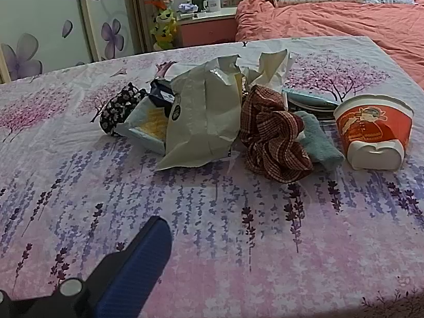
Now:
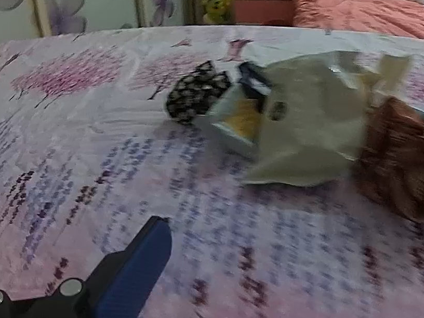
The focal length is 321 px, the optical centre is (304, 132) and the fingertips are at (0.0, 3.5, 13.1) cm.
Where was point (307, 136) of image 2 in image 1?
[195, 127]
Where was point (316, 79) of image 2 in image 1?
[201, 82]
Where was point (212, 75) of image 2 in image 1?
[132, 94]
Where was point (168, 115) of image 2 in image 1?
[104, 131]
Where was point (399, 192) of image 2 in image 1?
[266, 160]
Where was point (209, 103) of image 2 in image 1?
[127, 114]
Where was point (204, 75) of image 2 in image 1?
[126, 94]
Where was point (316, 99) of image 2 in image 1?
[201, 98]
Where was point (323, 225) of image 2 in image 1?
[212, 195]
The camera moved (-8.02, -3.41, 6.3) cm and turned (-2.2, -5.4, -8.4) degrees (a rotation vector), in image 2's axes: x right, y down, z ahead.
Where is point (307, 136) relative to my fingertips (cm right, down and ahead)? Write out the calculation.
In image 1: (195, 127)
Lens distortion: too large to triangulate
Estimated depth: about 25.7 cm
Right of the camera = (x - centre x) * depth / focal length = (307 - 304) * 25.7 / 321 = 0.2 cm
Down from the camera = (y - centre y) * depth / focal length = (136 - 132) * 25.7 / 321 = 0.3 cm
From the fingertips = (right, down, depth) - fingertips = (0.2, 0.3, 25.7) - (0.0, 3.5, 13.1) = (0.2, -3.2, 12.6) cm
Between the fingers? no
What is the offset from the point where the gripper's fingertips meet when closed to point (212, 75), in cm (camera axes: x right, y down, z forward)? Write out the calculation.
In image 1: (132, 94)
Lens distortion: too large to triangulate
Estimated depth: about 32.7 cm
Right of the camera: about -9.8 cm
Down from the camera: about -6.1 cm
From the fingertips = (right, down, depth) - fingertips = (-9.8, -6.1, 32.7) - (0.0, 3.5, 13.1) = (-9.8, -9.6, 19.6) cm
Between the fingers? no
